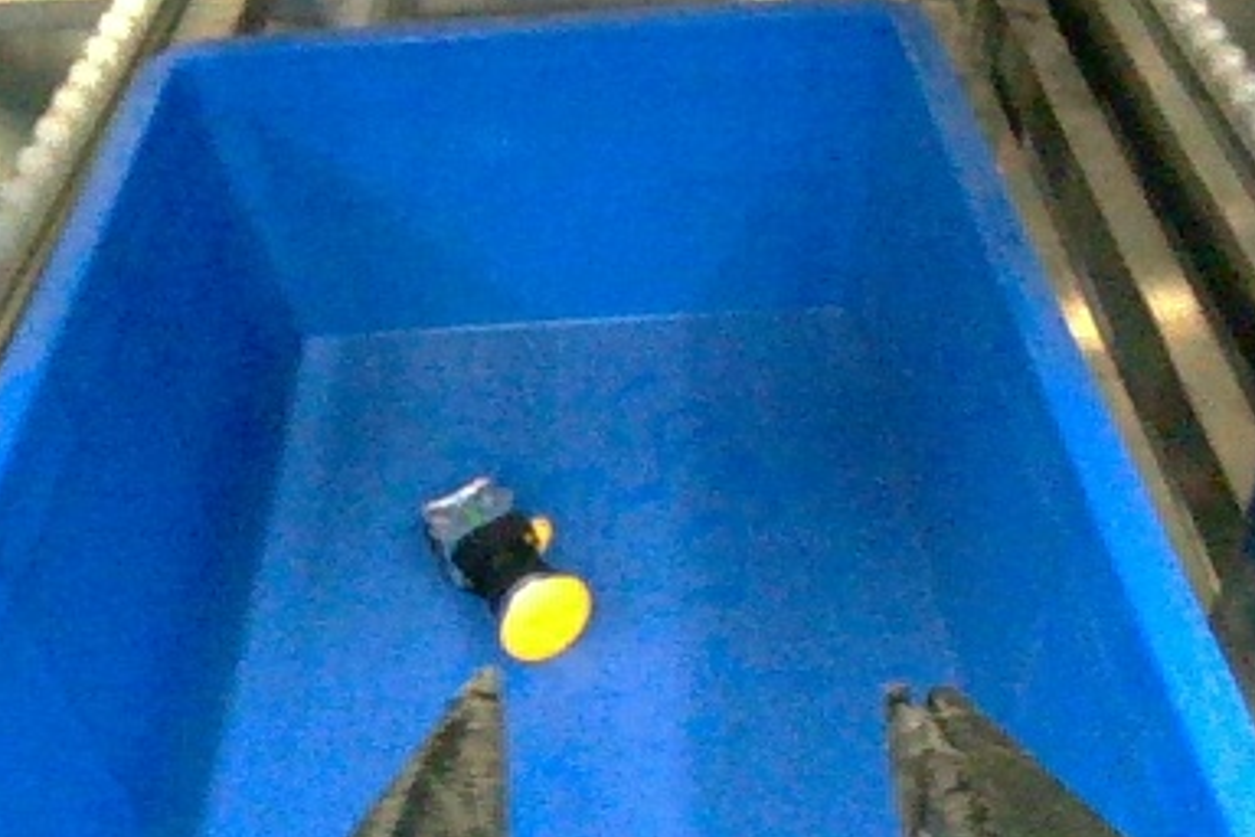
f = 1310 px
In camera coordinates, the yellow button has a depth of 52 cm.
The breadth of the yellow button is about 3 cm.
